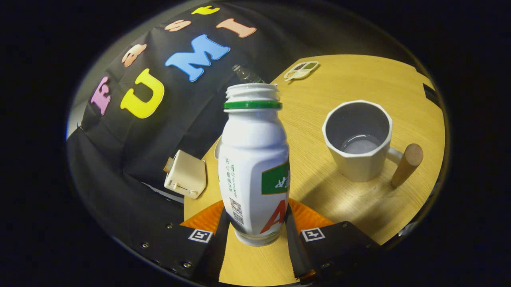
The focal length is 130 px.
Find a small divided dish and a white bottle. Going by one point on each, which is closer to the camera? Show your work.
Small divided dish: pixel (301, 69), depth: about 49.7 cm
White bottle: pixel (254, 159), depth: about 7.3 cm
Comparison: 7.3 < 49.7
Closer to the camera: white bottle
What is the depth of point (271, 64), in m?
0.72
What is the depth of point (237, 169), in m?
0.08
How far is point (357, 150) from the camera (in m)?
0.16
